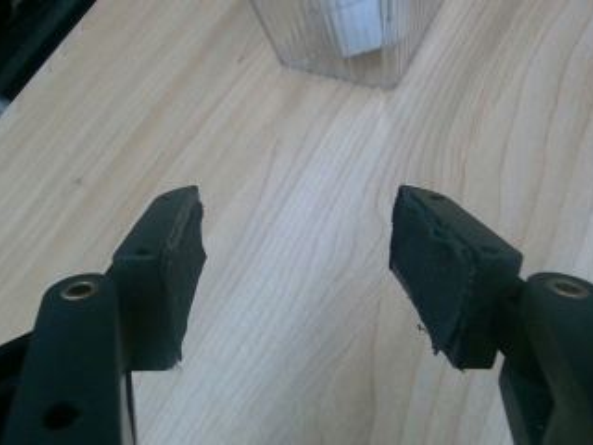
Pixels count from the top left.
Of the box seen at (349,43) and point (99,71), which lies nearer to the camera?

It looks like the box seen at (349,43) is nearer.

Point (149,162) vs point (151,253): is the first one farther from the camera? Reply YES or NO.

YES

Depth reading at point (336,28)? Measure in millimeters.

Somewhere near 202 millimetres.

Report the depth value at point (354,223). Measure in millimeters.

Close to 207 millimetres.

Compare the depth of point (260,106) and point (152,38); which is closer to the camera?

It's point (260,106).

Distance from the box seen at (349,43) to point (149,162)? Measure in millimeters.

Looks like 145 millimetres.

